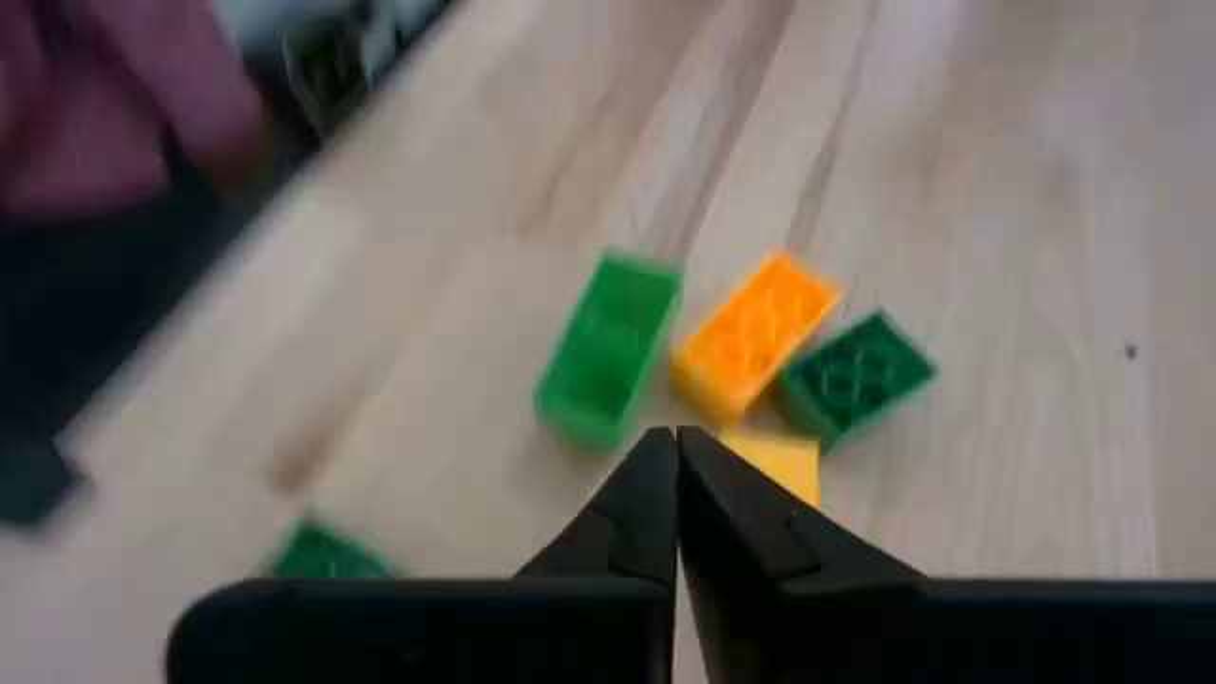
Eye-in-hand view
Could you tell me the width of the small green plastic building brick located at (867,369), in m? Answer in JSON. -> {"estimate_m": 0.031}
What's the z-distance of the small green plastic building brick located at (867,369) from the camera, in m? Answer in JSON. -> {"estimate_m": 0.224}
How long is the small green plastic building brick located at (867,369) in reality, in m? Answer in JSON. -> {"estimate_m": 0.053}
